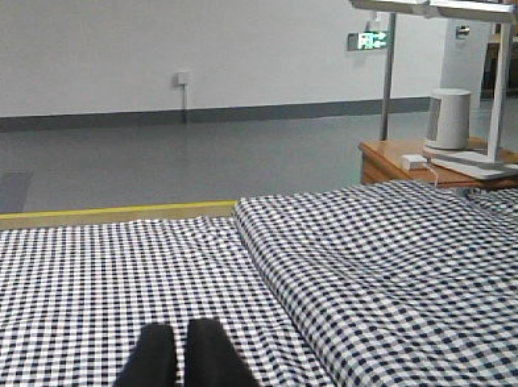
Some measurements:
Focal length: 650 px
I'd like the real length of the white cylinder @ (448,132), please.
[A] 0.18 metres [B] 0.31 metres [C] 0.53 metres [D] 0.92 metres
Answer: [A]
